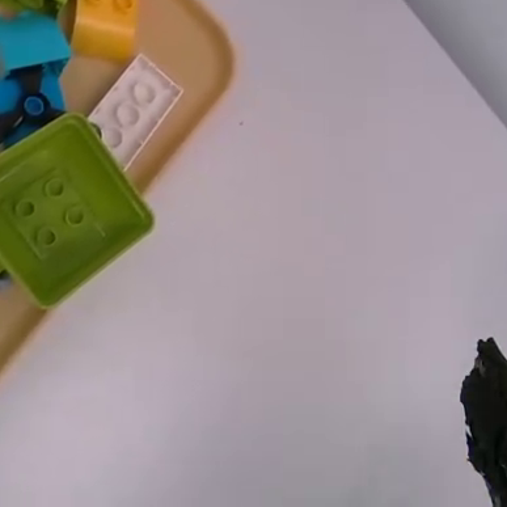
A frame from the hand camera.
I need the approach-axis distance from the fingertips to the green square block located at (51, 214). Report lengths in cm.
14.1 cm.
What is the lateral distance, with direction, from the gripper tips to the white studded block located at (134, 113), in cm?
4.2 cm left.
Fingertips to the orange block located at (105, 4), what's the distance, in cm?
22.7 cm.
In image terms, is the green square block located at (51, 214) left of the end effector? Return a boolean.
True
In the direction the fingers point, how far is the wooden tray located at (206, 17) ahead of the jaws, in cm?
25.5 cm.
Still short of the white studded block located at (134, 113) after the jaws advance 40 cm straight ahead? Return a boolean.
False
